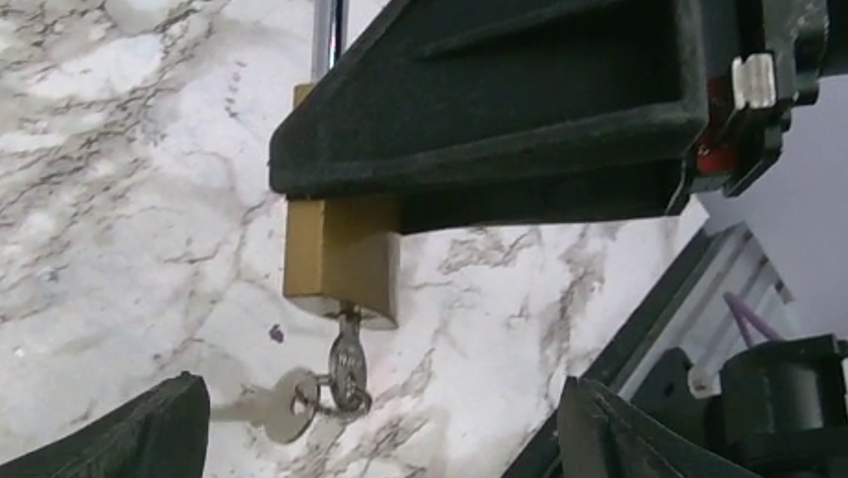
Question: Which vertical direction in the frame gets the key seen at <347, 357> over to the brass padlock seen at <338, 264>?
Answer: Up

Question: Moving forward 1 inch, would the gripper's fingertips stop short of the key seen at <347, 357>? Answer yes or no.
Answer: No

